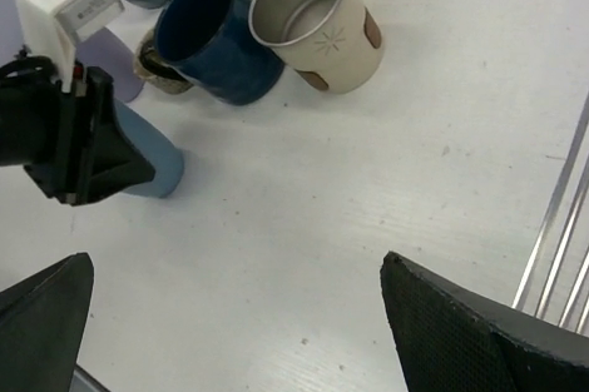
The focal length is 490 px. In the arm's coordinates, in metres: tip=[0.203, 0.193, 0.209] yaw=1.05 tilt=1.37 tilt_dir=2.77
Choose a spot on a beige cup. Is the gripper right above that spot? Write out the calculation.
Beige cup: at (310, 15)
Going straight down, the gripper lands at: (437, 338)
Error right in the image ≈ -0.044 m
Error up in the image ≈ 0.249 m
Image right, in the arm's axes = (cos(yaw), sin(yaw)) = (cos(1.05), sin(1.05)) = (0.498, 0.867)
Image up, in the arm's axes = (-sin(yaw), cos(yaw)) = (-0.867, 0.498)
Move = error right × image right + error up × image up = -0.044 × (0.498, 0.867) + 0.249 × (-0.867, 0.498) = (-0.238, 0.086) m
Target = tip + move = (0.203, 0.193) + (-0.238, 0.086) = (-0.035, 0.279) m
Distance to move = √((-0.238)² + 0.086²) = 0.253 m
Lined up (within 0.02 m)? 0.253 ≥ 0.02, so no
